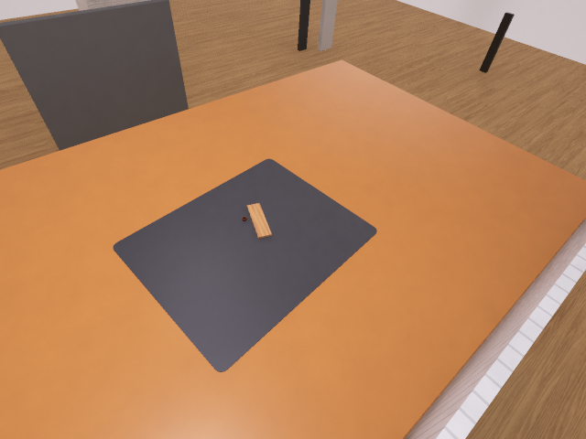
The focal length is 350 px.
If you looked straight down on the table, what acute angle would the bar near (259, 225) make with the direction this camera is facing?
22°
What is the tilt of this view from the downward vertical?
43°
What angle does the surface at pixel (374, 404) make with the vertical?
90°
